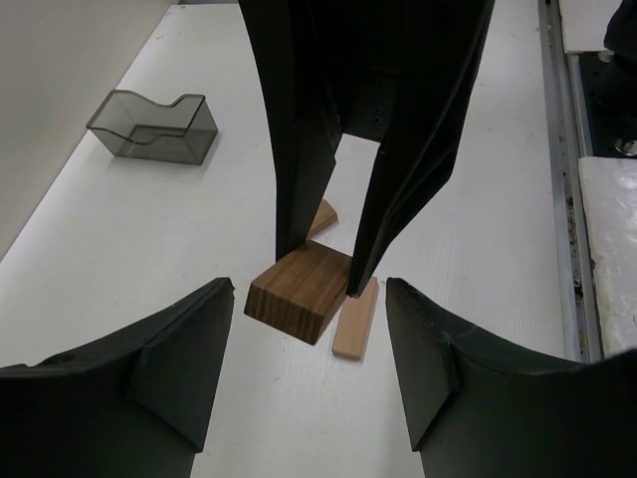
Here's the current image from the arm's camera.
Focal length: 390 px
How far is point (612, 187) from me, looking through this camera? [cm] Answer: about 45.3cm
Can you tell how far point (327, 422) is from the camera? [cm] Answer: about 37.2cm
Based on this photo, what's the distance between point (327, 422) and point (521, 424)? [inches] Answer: about 13.7in
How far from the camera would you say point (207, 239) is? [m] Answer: about 0.496m
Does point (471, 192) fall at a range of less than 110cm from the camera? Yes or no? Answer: yes
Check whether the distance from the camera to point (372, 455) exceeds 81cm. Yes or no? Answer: no
